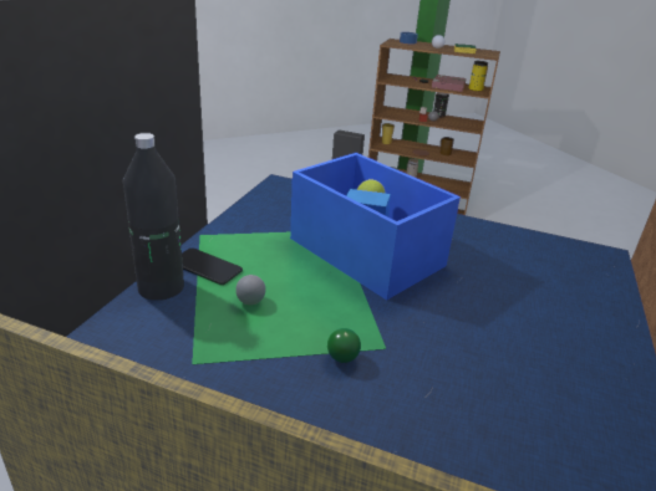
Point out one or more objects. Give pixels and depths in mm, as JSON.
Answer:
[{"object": "phone", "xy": [209, 266], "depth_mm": 1087}, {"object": "ball", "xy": [344, 344], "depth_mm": 850}, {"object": "bottle", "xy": [153, 223], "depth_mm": 911}]

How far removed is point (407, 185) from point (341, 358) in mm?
463

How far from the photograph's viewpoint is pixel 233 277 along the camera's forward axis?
1067 mm

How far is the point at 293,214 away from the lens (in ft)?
3.878

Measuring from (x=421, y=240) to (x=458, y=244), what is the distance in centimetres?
24.8

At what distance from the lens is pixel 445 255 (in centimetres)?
113.5

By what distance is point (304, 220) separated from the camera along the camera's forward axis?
115.8cm

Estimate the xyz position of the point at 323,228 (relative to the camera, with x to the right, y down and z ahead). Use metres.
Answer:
(-0.011, -0.038, 1.117)

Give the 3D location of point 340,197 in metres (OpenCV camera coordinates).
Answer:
(0.025, -0.098, 1.043)

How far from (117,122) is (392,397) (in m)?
0.886

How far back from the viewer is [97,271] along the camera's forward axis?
1281 millimetres

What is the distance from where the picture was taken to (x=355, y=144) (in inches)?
92.17

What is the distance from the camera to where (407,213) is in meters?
1.182

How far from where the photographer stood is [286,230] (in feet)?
4.116

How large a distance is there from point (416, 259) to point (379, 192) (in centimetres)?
17.8
